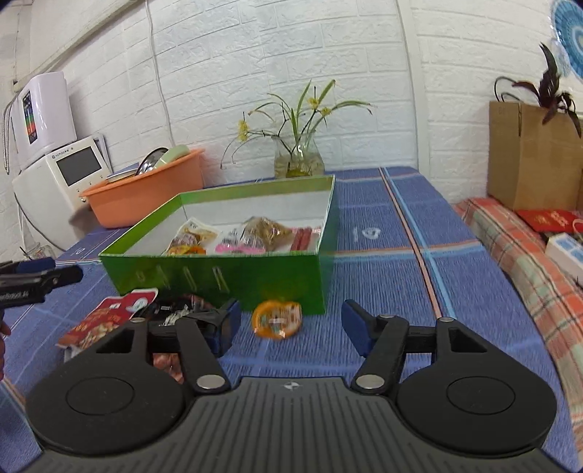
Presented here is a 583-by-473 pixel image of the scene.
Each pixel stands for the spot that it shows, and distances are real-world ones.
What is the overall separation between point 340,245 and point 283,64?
48.7cm

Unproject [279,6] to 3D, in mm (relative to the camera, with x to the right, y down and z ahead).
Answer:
(-35, -560, 482)

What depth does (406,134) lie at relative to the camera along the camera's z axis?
0.59 metres

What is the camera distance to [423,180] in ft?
1.68

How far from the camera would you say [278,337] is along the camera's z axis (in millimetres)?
221

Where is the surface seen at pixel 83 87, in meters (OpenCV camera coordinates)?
(-0.749, -0.536, 0.637)

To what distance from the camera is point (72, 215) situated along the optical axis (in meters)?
0.61

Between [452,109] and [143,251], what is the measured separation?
2.354 ft

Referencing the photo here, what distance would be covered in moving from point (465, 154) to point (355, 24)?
1.388 ft

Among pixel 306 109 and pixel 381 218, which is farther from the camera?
pixel 306 109

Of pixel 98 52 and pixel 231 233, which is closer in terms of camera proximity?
pixel 231 233

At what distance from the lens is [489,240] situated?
46.0cm

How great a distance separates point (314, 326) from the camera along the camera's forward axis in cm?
23.0

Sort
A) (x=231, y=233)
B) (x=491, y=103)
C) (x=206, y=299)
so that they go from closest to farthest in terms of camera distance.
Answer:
(x=206, y=299) < (x=231, y=233) < (x=491, y=103)

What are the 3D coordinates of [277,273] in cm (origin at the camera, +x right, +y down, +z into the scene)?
(-1.3, 3.0, 22.4)

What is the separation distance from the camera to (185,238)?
0.37 m

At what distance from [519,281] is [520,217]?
19.8cm

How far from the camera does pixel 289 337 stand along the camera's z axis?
0.22 m

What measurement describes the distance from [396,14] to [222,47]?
0.44 m

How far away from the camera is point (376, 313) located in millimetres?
230

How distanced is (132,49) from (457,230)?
937mm

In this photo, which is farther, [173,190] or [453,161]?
[453,161]

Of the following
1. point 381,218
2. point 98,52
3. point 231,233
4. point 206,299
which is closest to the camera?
point 206,299
